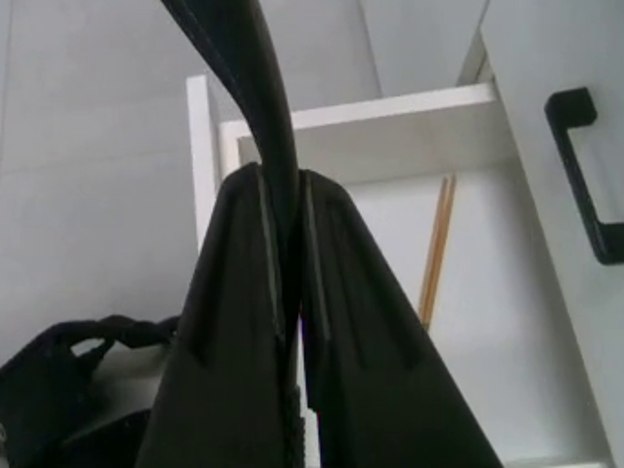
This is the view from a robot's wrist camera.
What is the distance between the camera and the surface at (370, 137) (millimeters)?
Around 555 mm.
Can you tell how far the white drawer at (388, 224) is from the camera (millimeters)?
Around 637 mm.
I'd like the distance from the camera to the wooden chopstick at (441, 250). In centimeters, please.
Around 62.6 cm.
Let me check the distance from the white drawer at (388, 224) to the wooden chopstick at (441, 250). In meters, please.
Around 0.058 m.
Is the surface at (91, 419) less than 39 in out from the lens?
Yes.
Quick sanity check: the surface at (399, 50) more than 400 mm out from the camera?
Yes.
